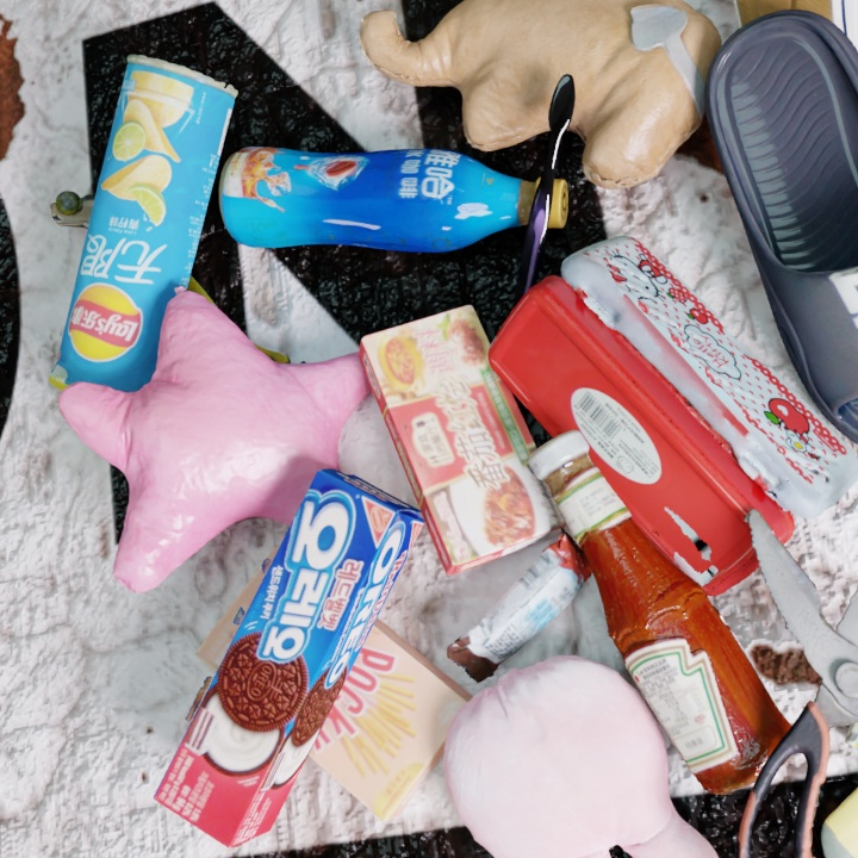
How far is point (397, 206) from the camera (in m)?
0.660
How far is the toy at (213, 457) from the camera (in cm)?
66.1
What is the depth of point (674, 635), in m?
0.563
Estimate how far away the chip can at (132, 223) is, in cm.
69.5
